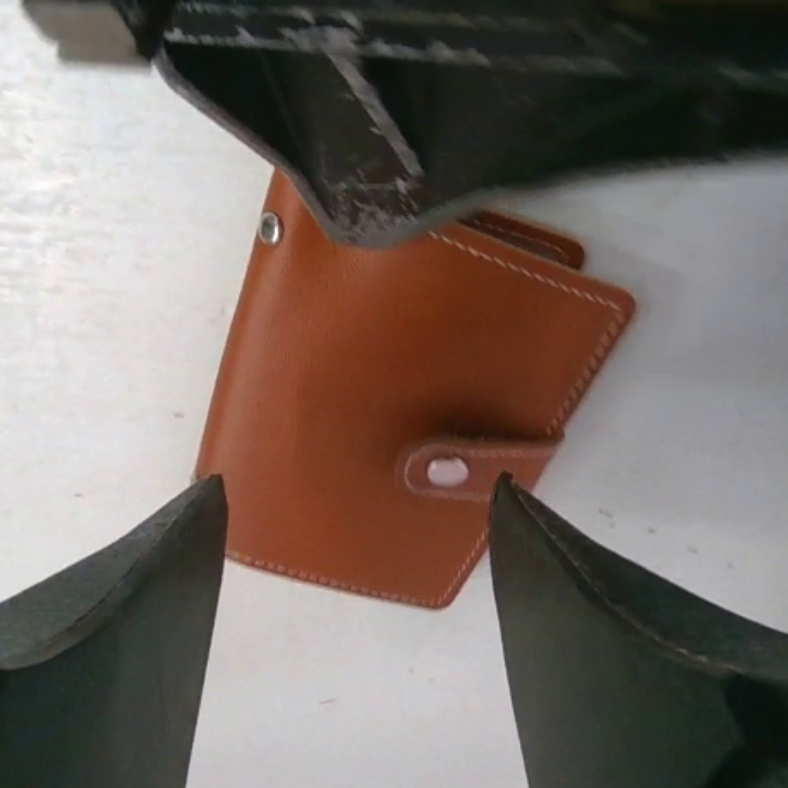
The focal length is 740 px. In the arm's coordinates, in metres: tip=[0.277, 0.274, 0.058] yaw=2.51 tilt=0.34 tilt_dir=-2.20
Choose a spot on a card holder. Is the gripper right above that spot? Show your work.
Card holder: pixel (414, 356)
Spot straight below the gripper: (356, 419)
Error right in the image ≈ 0.013 m
Error up in the image ≈ 0.017 m
Image right, in the arm's axes = (cos(yaw), sin(yaw)) = (cos(2.51), sin(2.51)) = (-0.807, 0.590)
Image up, in the arm's axes = (-sin(yaw), cos(yaw)) = (-0.590, -0.807)
Move = error right * image right + error up * image up = 0.013 * (-0.807, 0.590) + 0.017 * (-0.590, -0.807) = (-0.021, -0.006) m
New position = tip + move = (0.277, 0.274) + (-0.021, -0.006) = (0.256, 0.268) m
Length of the move = sqrt((-0.021)^2 + (-0.006)^2) = 0.022 m
Lined up (within 0.02 m)? 0.022 >= 0.02, so no
